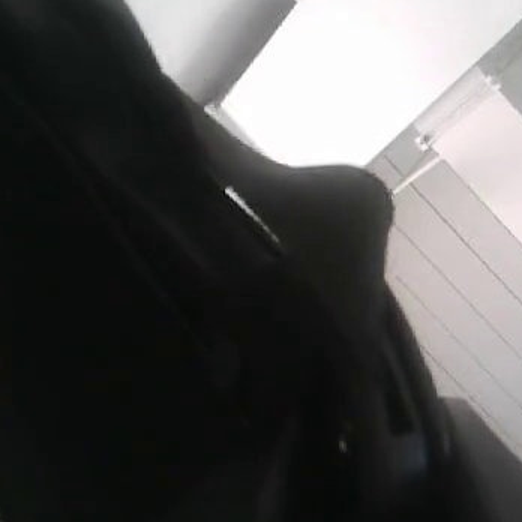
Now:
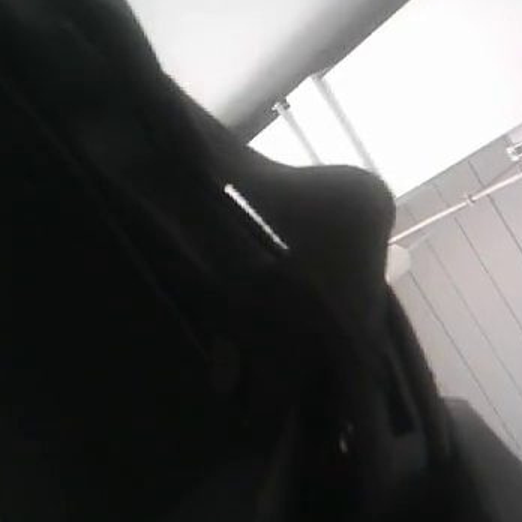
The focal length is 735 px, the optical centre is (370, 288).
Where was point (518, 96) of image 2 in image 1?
[412, 87]
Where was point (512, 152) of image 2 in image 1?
[420, 141]
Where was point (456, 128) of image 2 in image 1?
[361, 129]
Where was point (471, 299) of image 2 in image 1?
[418, 289]
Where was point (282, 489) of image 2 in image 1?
on the gripper
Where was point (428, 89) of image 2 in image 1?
[325, 97]
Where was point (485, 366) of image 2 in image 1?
[445, 351]
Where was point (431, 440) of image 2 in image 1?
on the gripper
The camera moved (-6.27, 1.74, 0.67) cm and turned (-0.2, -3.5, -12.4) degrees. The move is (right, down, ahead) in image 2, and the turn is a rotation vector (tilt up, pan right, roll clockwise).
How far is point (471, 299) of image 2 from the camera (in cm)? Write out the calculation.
In image 1: (418, 289)
Lens distortion: small
With the camera's turn undone = (418, 289) rotated by (0.2, 3.5, 12.4) degrees = (462, 302)
Disparity in x = 462 - 471 = -9 px, too small to triangulate
Depth ≈ 521.6 cm
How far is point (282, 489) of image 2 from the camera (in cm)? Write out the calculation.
In image 1: it moves with the camera, so can't triangulate
Depth ≈ 9.0 cm
